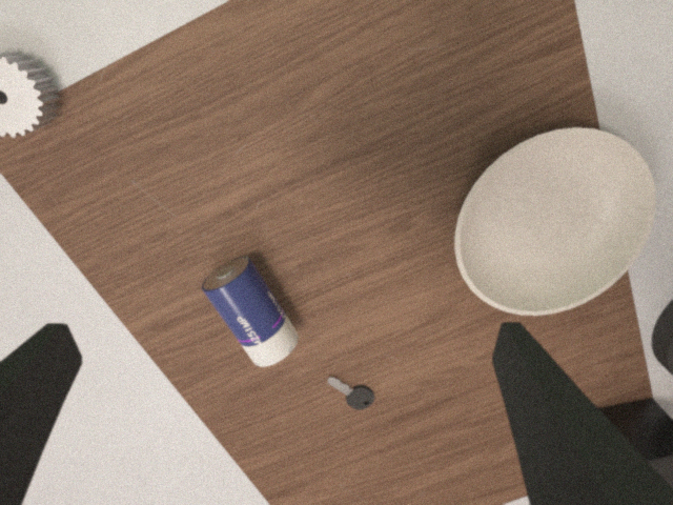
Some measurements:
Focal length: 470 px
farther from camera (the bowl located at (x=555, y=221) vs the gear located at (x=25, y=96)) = bowl
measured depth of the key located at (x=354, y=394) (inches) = 13.4
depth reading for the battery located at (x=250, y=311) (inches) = 10.7
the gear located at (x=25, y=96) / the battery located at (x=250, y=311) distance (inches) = 6.1
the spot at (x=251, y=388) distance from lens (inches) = 13.3
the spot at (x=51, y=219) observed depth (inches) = 10.8
